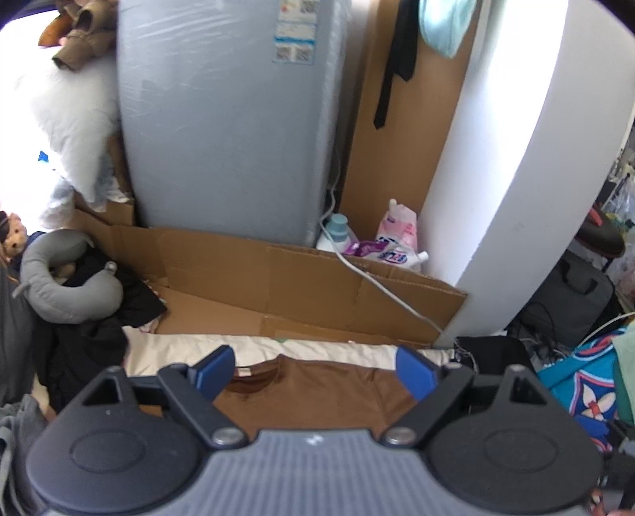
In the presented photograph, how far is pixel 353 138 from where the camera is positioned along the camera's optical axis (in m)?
0.681

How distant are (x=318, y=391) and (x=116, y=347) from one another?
42.7 centimetres

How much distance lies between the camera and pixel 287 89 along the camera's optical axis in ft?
1.381

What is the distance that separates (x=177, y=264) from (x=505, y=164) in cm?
75.9

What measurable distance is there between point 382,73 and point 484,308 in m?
0.589

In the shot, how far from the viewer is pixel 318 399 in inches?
21.08

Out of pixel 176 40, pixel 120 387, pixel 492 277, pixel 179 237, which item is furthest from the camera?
pixel 179 237

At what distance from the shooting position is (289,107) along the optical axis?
17.51 inches

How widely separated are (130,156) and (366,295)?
1.947 ft

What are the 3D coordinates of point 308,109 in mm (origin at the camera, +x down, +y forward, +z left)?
(-284, 448, 13)

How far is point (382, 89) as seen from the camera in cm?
55.7

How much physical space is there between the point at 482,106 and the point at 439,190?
260 millimetres

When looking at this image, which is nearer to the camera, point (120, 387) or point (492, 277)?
point (120, 387)

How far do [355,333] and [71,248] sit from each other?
0.719 m

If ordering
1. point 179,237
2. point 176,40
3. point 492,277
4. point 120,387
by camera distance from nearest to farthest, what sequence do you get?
point 120,387 < point 176,40 < point 492,277 < point 179,237

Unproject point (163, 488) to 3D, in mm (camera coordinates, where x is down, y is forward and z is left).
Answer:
(43, 42, 31)

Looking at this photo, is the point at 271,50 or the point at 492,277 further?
the point at 492,277

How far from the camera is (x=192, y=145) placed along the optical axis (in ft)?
1.648

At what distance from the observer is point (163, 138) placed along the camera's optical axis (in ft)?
1.606

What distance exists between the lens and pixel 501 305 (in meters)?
0.582

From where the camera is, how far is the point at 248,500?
0.042 metres

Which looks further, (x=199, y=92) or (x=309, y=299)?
(x=309, y=299)

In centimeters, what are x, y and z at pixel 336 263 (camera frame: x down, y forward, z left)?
(-2.4, 57.5, -4.0)
